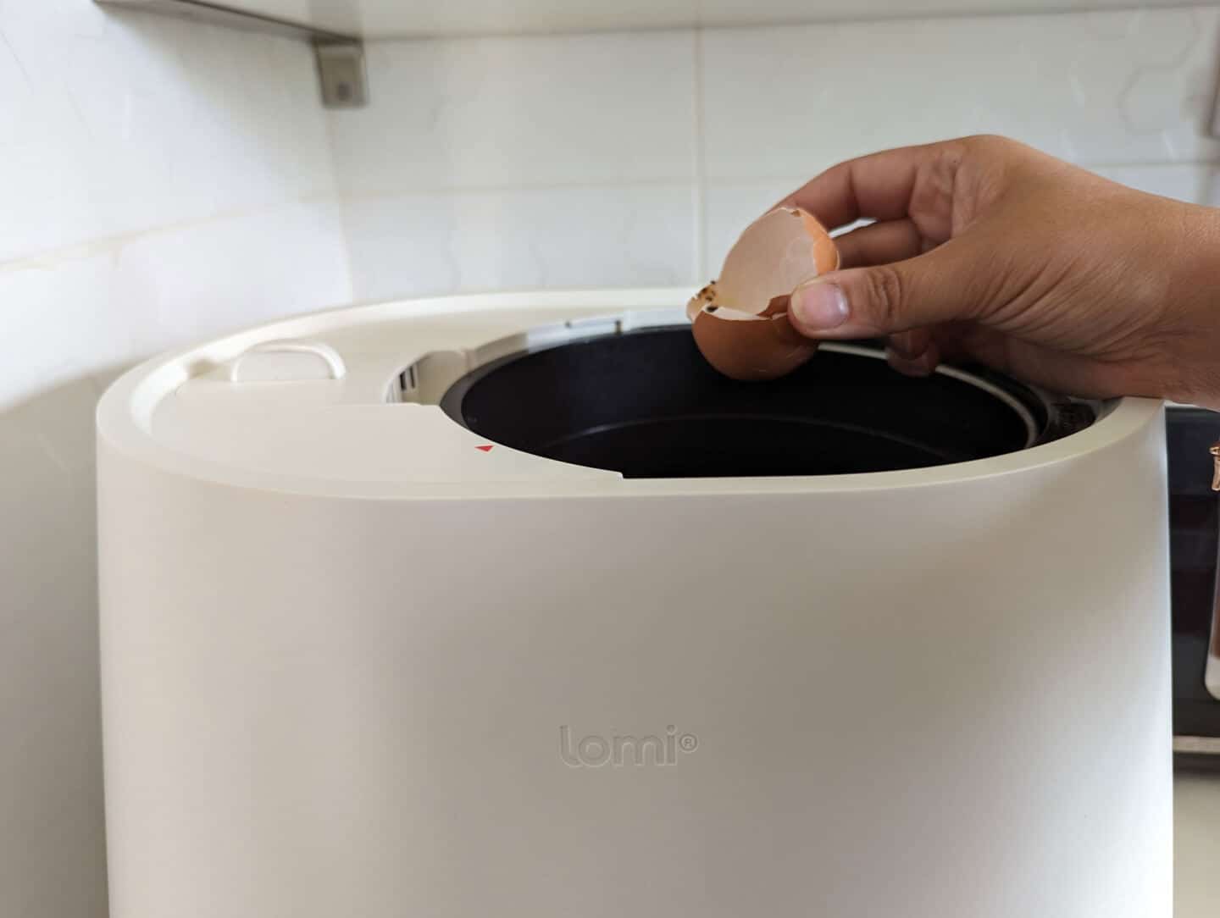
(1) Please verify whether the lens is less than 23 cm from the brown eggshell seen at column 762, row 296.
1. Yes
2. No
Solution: 2
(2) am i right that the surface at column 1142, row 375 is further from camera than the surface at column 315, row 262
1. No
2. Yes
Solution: 1
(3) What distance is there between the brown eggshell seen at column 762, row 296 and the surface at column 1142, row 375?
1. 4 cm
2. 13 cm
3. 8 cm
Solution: 2
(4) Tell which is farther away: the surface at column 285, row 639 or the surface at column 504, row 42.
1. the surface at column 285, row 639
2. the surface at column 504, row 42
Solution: 2
